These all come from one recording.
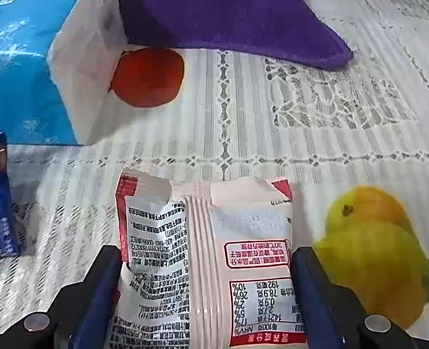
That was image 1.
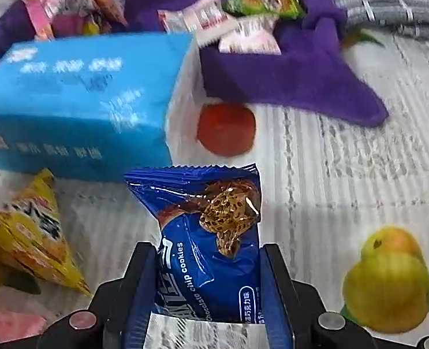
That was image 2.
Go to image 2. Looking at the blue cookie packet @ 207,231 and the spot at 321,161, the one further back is the spot at 321,161.
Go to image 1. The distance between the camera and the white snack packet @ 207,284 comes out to 10.3 cm.
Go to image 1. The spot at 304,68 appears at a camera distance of 19.1 cm.
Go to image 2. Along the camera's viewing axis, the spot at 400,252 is 18.0 cm out.
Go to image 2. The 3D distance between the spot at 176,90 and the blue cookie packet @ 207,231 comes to 10.2 cm.
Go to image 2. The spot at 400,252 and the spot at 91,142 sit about 18.9 cm from each other.
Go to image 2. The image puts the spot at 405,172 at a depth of 21.2 cm.
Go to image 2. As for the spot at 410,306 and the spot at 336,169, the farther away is the spot at 336,169.
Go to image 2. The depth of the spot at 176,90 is 19.2 cm.
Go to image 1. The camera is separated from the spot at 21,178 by 15.1 cm.
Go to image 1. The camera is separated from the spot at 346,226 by 13.4 cm.
